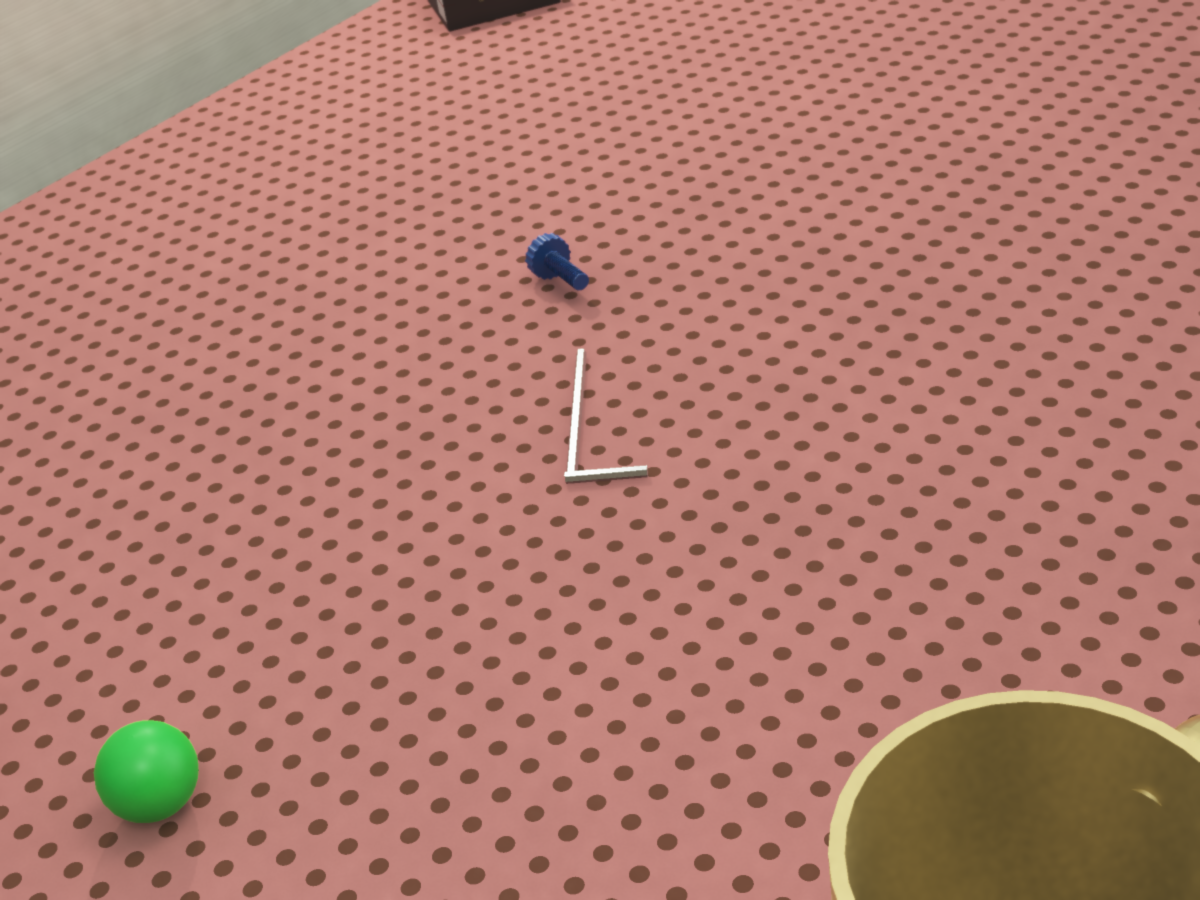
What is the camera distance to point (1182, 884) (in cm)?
32.0

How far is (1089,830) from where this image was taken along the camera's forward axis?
33.2cm

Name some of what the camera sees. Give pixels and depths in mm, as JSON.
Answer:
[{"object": "hex key", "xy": [575, 438], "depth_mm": 583}]

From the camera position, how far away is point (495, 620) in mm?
518

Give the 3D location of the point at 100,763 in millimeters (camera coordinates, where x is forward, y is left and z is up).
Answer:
(457, 144, -90)

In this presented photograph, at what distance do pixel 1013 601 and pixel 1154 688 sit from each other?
52mm

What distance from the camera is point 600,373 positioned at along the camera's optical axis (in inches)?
24.38

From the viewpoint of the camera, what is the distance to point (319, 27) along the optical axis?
3.283 ft

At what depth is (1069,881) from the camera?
13.59 inches

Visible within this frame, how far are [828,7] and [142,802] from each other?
587 mm

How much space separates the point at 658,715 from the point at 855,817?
0.574ft

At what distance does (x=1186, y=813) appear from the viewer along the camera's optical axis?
30.8 cm

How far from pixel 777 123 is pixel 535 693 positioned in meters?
0.373

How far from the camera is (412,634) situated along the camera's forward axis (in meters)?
0.518

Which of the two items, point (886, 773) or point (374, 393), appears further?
point (374, 393)

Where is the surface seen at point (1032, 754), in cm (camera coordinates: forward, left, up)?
(32.3, -8.8, -6.2)

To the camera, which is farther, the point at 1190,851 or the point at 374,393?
the point at 374,393

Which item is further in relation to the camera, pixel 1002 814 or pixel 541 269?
pixel 541 269
